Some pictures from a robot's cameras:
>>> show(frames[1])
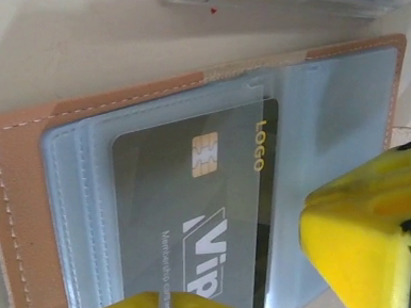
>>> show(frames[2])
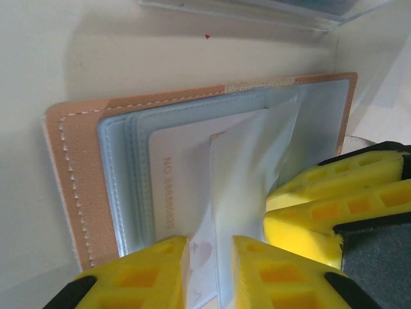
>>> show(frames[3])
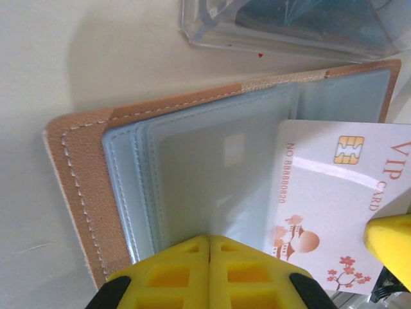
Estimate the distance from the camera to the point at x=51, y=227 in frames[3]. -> Somewhere near 71 millimeters.
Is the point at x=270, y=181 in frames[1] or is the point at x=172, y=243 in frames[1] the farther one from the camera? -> The point at x=270, y=181 in frames[1] is further.
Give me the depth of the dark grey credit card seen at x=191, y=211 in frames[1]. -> About 111 millimeters.
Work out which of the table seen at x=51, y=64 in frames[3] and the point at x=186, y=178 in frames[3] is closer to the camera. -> The table seen at x=51, y=64 in frames[3].
